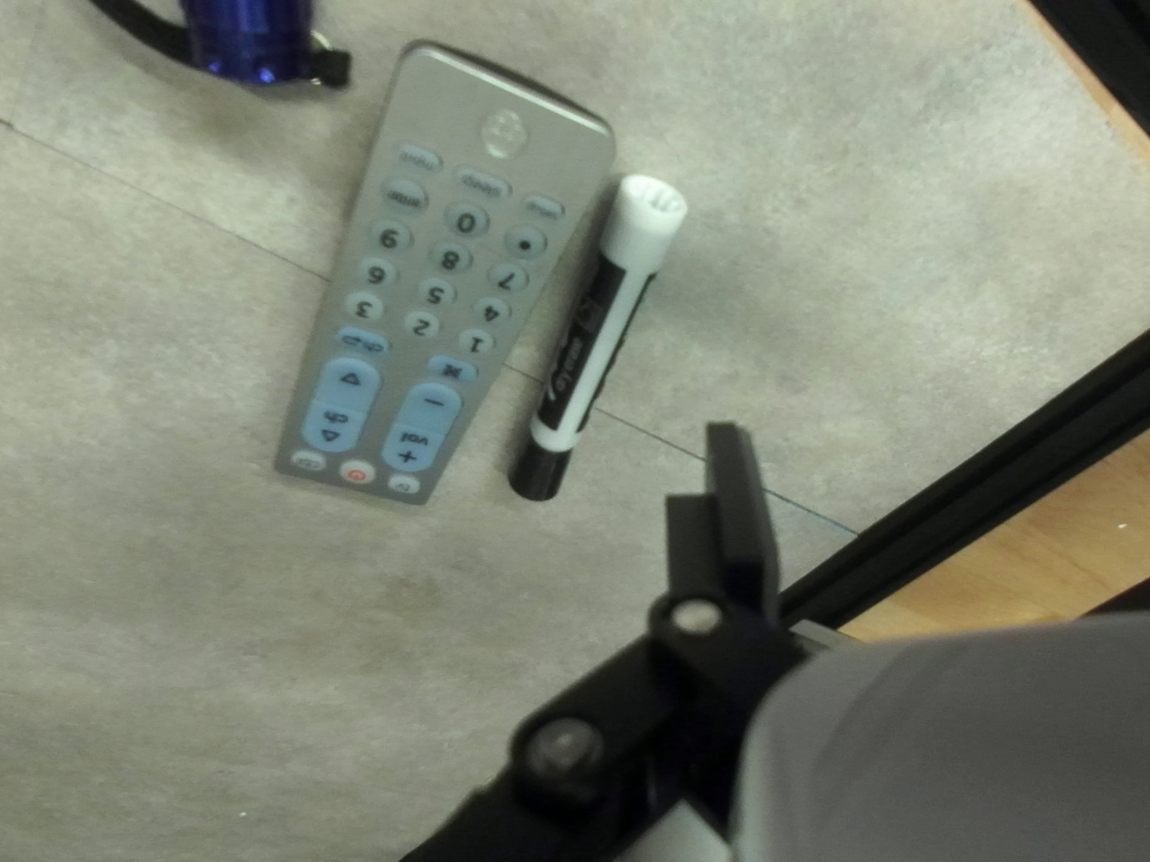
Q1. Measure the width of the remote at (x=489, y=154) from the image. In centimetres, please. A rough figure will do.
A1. I'd estimate 5 centimetres.

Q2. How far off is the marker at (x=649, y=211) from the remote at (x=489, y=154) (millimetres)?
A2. Just about 44 millimetres.

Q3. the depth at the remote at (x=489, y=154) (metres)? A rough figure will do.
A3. Roughly 0.19 metres from the viewpoint.

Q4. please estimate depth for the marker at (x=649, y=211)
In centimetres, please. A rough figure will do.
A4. 22 centimetres, roughly.

